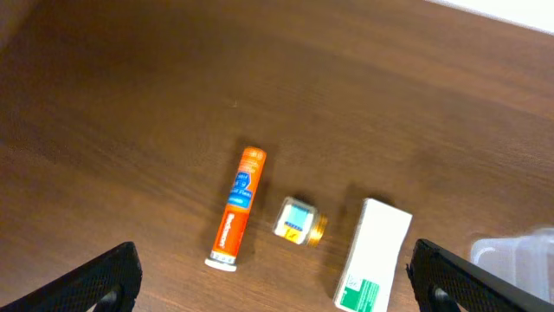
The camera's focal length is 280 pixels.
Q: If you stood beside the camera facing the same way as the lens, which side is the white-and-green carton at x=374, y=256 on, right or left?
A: Right.
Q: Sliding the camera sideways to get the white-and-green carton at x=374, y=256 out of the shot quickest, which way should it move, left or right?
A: Left.
